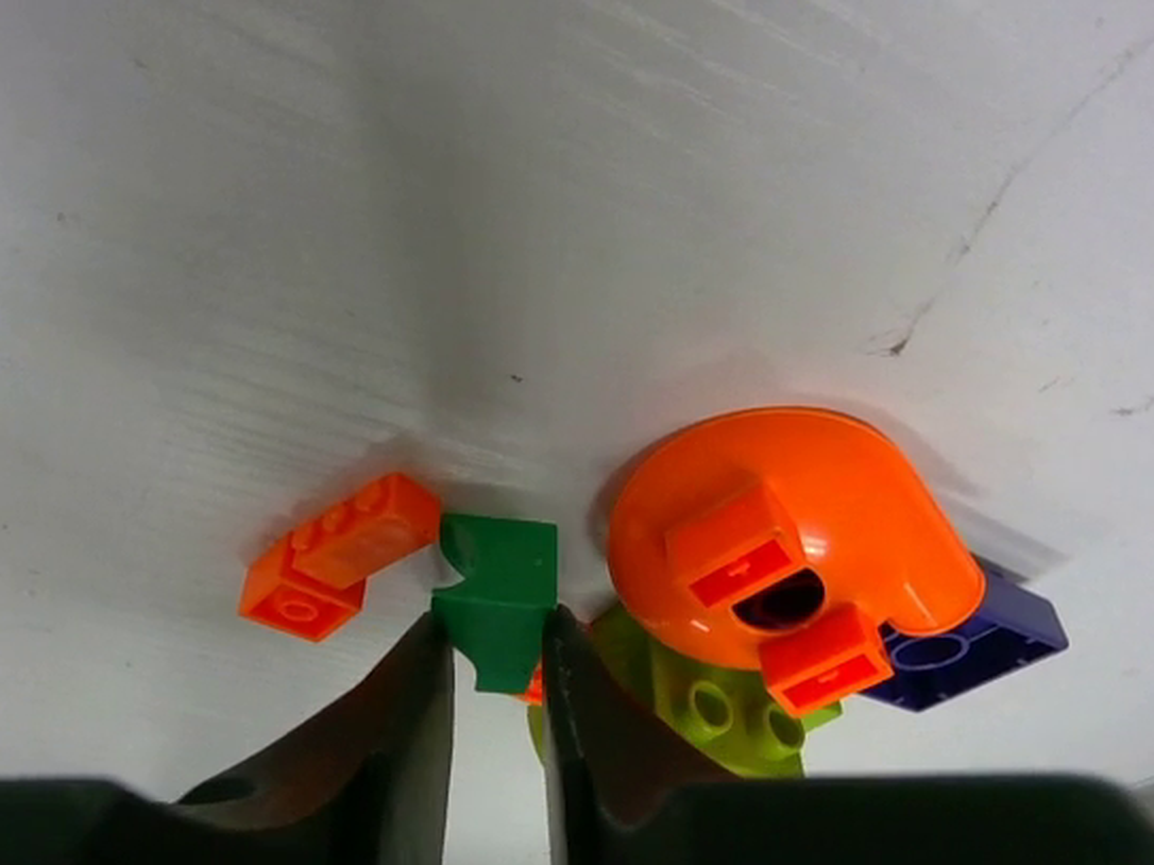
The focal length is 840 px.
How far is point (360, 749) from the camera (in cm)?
8.5
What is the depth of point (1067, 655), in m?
0.17
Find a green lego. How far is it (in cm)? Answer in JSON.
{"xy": [494, 615], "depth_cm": 13.0}
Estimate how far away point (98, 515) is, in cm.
13.6
